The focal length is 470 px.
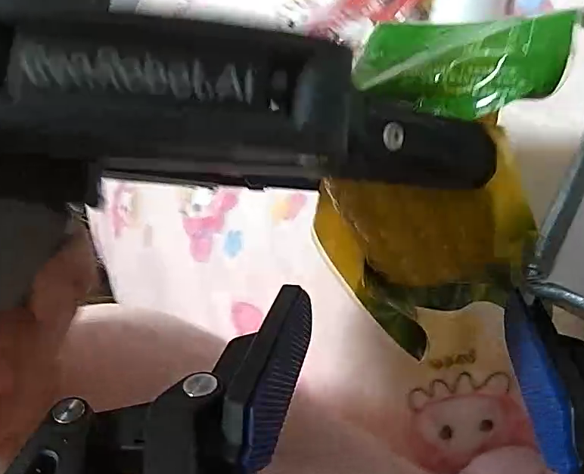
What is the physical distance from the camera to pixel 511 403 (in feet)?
0.60

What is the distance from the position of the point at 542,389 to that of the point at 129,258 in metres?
0.46

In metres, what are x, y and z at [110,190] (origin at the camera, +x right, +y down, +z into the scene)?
(-0.246, -0.053, 0.590)

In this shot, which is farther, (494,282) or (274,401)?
(494,282)

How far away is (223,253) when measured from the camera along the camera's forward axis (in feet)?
1.17

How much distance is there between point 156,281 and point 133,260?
2.66 inches

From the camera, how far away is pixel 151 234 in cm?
45.7

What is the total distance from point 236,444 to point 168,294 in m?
0.34

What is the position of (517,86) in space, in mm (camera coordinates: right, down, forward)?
(54, -36, 99)

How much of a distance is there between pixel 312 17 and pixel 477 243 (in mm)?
330

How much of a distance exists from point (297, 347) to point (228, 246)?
0.25 metres

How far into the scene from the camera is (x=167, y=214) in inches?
17.42

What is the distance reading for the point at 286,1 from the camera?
1.366 ft

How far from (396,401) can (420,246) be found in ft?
0.43

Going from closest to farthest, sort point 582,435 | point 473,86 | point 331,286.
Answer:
point 582,435 < point 473,86 < point 331,286

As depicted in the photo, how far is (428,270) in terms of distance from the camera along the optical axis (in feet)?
0.41

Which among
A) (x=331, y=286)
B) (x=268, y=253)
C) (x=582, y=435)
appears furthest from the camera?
(x=268, y=253)

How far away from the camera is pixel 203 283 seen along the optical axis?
14.35 inches

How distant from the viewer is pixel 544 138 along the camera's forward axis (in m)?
0.19

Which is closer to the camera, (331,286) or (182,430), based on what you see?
(182,430)

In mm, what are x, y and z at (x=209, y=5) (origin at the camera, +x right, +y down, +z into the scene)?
(-122, -294, 554)

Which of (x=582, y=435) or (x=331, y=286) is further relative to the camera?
(x=331, y=286)

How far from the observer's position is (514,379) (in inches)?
7.24
